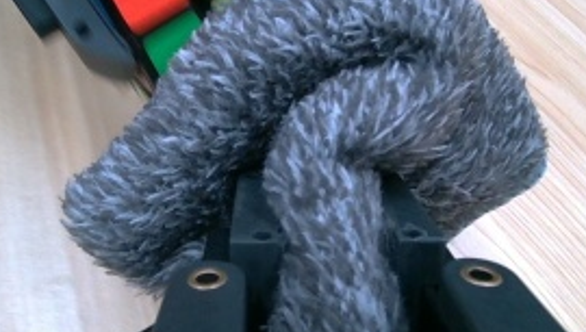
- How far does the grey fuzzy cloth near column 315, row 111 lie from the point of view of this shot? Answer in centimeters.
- Maybe 8.2 centimeters.
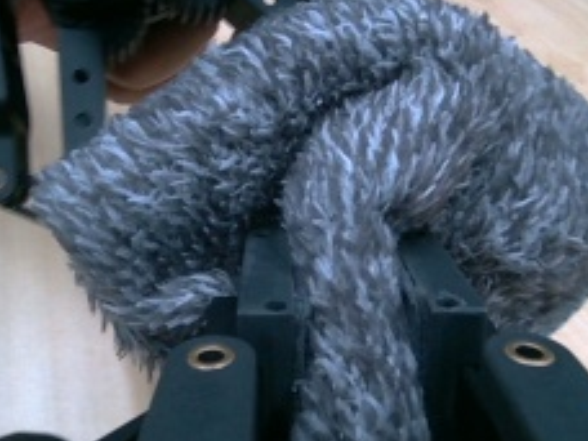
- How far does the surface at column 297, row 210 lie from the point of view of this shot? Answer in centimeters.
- Maybe 8.6 centimeters.
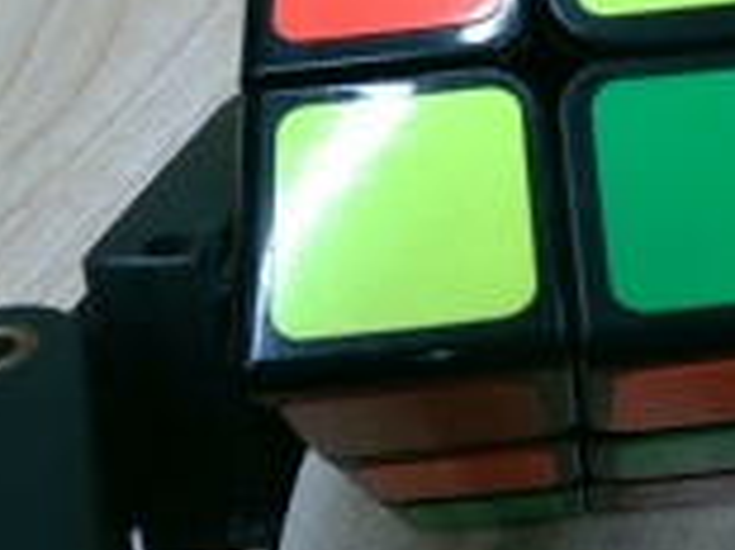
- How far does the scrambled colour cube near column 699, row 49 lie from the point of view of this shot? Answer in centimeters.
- Maybe 6.1 centimeters.
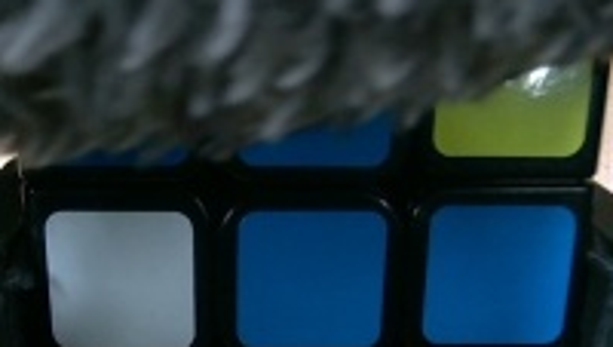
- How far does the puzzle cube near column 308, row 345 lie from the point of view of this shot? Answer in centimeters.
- Maybe 7.9 centimeters.
